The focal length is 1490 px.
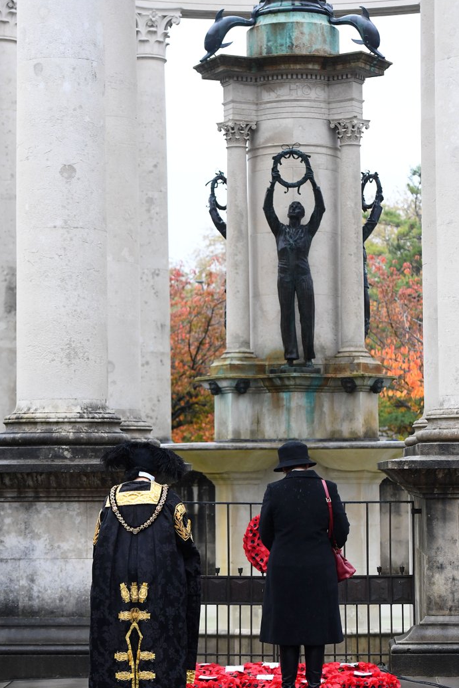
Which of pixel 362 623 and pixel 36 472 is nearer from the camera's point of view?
pixel 36 472

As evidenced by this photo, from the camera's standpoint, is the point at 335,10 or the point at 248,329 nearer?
the point at 248,329

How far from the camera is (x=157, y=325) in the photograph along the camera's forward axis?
32.9 meters

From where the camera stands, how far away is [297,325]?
29044 mm

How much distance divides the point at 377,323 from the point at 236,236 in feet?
120

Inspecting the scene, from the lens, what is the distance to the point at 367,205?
31813 mm

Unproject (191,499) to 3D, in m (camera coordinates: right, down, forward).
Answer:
(-0.75, 3.09, 29.53)

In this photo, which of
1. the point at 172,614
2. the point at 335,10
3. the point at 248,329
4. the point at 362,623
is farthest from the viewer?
the point at 335,10

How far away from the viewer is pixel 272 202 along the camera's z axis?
29142mm

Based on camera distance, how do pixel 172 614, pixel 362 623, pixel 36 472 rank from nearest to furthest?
pixel 172 614
pixel 36 472
pixel 362 623

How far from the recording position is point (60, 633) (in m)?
16.5

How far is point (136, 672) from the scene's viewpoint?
12798 mm

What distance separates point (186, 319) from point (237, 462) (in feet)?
121

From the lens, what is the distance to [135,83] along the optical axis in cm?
2474

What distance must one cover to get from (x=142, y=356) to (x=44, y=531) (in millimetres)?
15848

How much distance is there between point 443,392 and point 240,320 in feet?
40.3

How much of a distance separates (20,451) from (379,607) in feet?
19.8

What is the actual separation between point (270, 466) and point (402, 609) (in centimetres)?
832

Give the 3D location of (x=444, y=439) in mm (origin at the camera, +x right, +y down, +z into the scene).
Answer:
(2495, 1116, 17318)

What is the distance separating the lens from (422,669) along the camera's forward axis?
1642 cm

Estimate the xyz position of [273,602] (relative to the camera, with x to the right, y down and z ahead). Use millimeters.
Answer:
(418, 2461, 14176)

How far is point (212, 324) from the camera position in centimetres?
6482

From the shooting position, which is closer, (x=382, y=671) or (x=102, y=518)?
(x=102, y=518)
